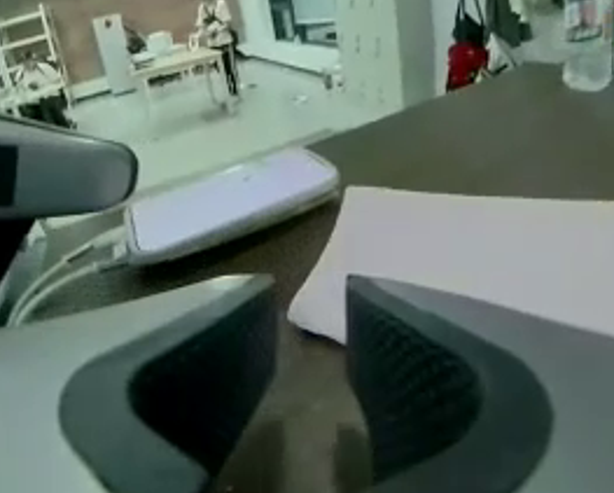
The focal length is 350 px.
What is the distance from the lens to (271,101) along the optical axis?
153.21 inches

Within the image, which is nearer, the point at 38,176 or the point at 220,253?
the point at 38,176

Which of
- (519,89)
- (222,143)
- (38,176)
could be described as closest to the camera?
(38,176)

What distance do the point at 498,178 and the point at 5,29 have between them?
693.5 centimetres

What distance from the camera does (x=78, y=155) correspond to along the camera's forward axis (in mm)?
105

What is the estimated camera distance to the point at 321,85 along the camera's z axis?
4164mm

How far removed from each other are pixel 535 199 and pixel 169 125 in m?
4.15

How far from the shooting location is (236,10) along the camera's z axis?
527.1 centimetres

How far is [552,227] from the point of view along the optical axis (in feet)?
0.73

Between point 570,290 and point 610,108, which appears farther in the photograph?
point 610,108

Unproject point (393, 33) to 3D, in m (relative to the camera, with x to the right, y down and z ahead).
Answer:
(0.700, -1.598, 2.328)

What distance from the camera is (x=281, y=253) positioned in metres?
0.26

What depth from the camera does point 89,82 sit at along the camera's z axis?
4890mm

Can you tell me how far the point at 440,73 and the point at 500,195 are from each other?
296.9 cm

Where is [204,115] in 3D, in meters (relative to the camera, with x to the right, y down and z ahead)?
(-1.237, -1.484, 3.862)

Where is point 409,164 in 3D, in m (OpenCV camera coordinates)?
(0.099, -0.074, 0.326)

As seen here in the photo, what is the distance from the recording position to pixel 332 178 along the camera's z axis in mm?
277

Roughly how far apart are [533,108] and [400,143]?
0.19 m

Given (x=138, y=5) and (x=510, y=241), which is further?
(x=138, y=5)

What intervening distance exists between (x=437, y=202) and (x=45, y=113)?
4.79 metres

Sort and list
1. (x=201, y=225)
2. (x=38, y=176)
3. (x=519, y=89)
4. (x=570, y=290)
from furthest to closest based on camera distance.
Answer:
1. (x=519, y=89)
2. (x=201, y=225)
3. (x=570, y=290)
4. (x=38, y=176)

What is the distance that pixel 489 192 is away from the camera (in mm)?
271

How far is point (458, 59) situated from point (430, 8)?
2.756 feet
